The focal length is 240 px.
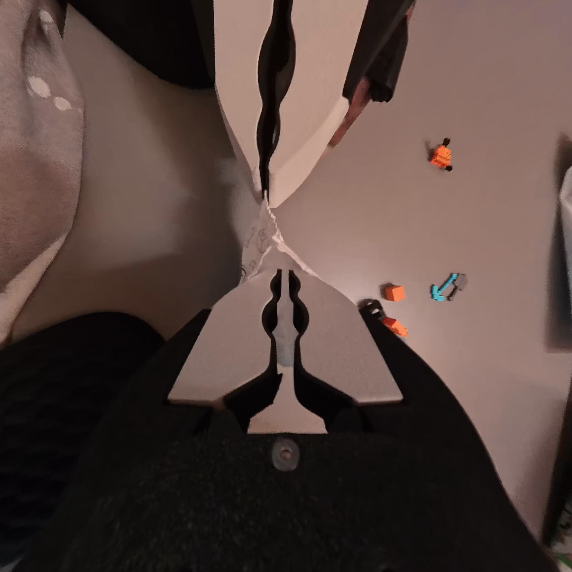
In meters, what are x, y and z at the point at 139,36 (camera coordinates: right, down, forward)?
(-0.096, -0.163, 0.157)

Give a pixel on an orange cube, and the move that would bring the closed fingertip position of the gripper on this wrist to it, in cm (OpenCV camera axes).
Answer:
[395, 292], offset (9.9, 1.5, 7.4)

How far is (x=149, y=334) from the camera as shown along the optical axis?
0.578ft

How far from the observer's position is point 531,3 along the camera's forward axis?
246 millimetres

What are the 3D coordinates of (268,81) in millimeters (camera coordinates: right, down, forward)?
(-8, -91, 106)

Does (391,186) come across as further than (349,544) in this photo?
Yes

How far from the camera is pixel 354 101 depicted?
0.115 metres

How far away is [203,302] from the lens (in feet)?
0.631

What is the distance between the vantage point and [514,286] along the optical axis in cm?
26.6

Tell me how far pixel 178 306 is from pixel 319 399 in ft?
0.500

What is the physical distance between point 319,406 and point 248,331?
34 millimetres

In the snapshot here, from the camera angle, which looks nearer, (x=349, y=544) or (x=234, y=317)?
(x=349, y=544)

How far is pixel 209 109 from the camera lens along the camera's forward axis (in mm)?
185

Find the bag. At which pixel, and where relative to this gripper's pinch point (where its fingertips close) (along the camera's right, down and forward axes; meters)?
(266, 238), offset (-0.010, -0.016, -0.019)

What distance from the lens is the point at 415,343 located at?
24.1cm

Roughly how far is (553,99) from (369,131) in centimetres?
22.9

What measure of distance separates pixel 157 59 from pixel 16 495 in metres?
0.301

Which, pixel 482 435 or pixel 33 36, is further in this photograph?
pixel 482 435

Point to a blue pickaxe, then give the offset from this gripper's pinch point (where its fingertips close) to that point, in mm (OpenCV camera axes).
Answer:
[442,289], offset (157, 12, 97)

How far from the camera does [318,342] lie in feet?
0.265
